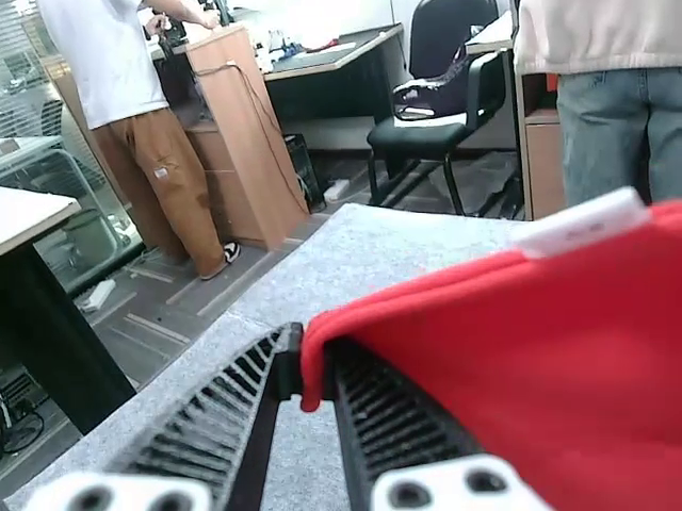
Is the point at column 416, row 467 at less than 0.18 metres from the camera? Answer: Yes.
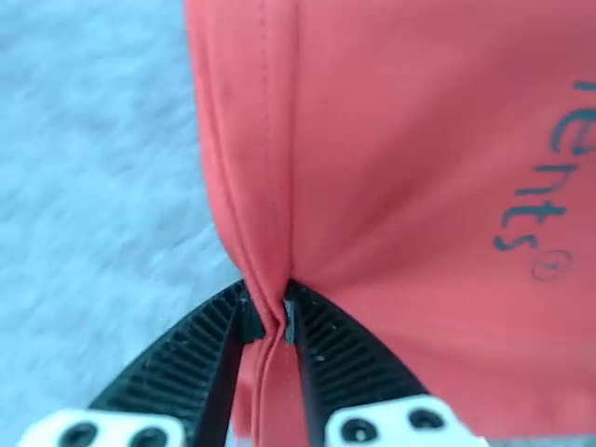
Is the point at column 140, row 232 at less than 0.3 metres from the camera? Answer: Yes.
